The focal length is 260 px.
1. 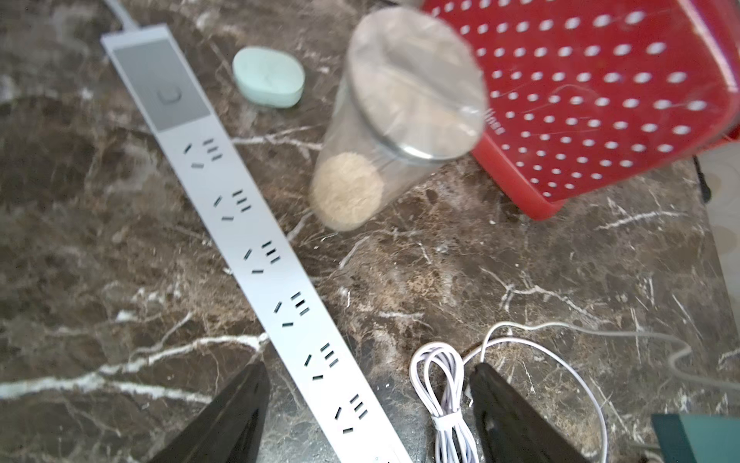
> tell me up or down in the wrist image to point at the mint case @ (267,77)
Up
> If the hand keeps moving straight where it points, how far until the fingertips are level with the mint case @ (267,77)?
Roughly 196 mm
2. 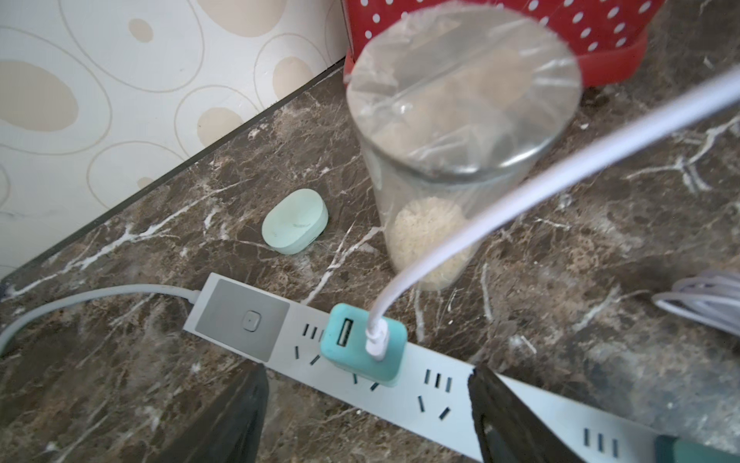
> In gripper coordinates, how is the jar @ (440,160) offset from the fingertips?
19 mm right / 72 mm up / 7 mm forward
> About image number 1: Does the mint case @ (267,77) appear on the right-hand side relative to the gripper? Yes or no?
No
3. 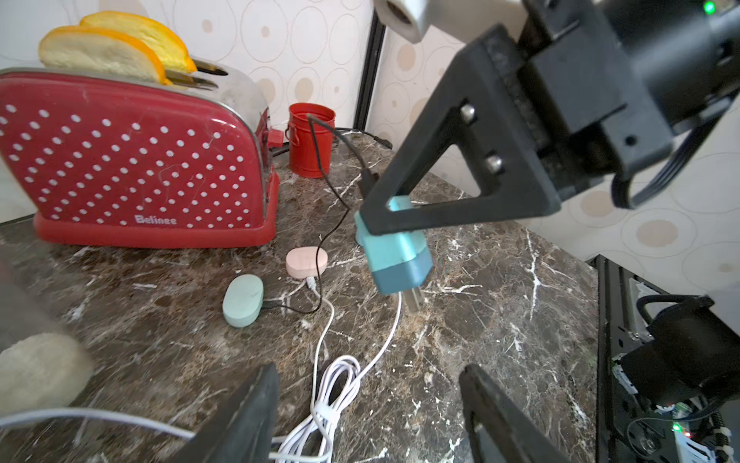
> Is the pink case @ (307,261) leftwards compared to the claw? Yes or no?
Yes
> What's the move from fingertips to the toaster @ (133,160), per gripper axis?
251 mm left / 27 mm up / 217 mm forward
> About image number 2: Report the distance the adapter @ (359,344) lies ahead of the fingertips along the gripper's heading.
Roughly 26 mm
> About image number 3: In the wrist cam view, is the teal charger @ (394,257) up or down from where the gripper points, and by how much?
17 mm up
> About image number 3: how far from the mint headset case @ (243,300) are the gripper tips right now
Roughly 257 mm
